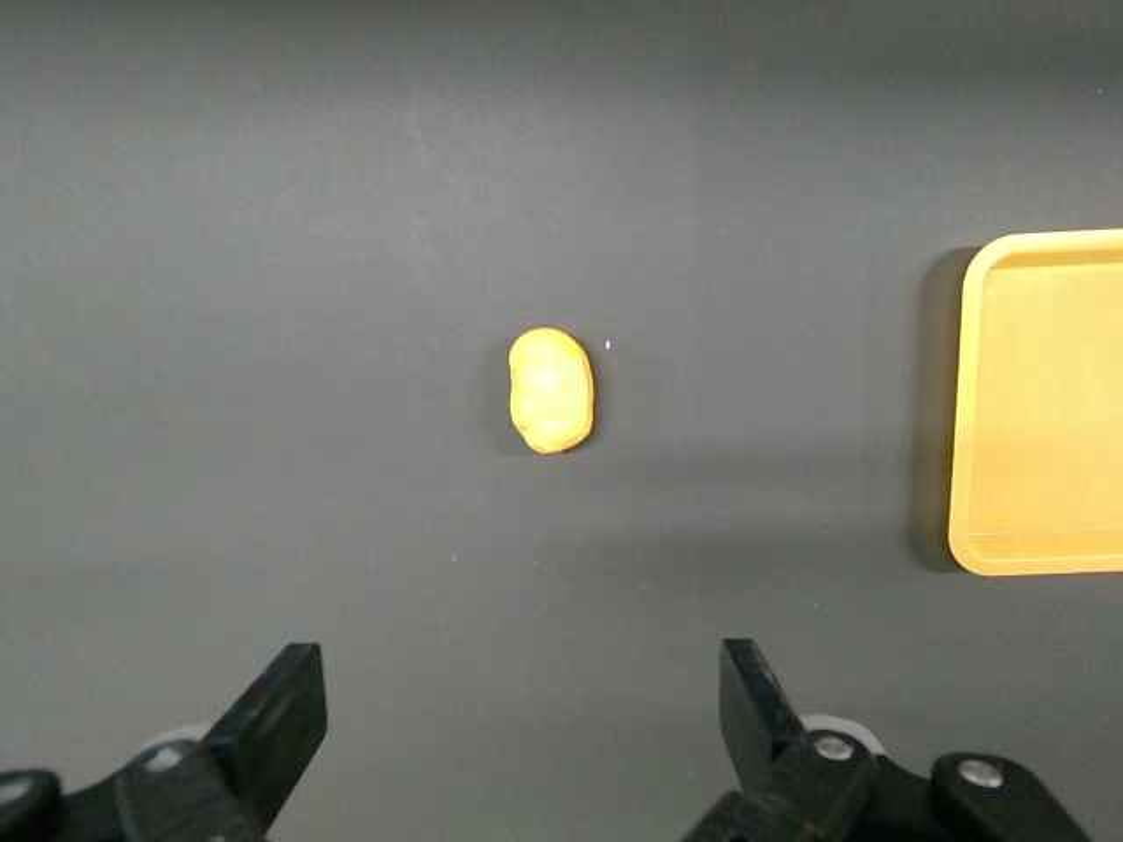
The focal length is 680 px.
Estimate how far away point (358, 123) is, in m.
0.511
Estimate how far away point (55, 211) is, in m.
0.527
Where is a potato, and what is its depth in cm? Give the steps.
Position in the image: (553, 390)
Endpoints: (550, 326), (554, 453)
Apparent size = √((554 - 550)² + (453 - 326)²) = 127 px
Actual size ≈ 9.4 cm
Distance = focal length × actual size / apparent size = 680 × 9.4 / 127 = 50.3 cm
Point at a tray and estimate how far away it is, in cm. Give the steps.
Position in the image: (1044, 404)
Endpoints: (1035, 234), (1035, 574)
Apparent size = 574 - 234 = 340 px
Actual size ≈ 26.3 cm
Distance = focal length × actual size / apparent size = 680 × 26.3 / 340 = 52.6 cm
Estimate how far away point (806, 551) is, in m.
0.566
